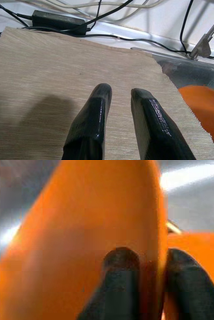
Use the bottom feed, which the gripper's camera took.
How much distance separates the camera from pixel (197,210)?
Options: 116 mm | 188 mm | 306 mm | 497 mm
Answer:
306 mm
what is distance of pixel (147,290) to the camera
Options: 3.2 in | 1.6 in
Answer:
3.2 in
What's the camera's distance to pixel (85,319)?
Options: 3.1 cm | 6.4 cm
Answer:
6.4 cm
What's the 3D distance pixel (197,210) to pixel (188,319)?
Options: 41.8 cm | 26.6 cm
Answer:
26.6 cm
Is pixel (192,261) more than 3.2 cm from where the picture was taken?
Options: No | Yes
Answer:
Yes
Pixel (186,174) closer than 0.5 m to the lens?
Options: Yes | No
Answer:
Yes
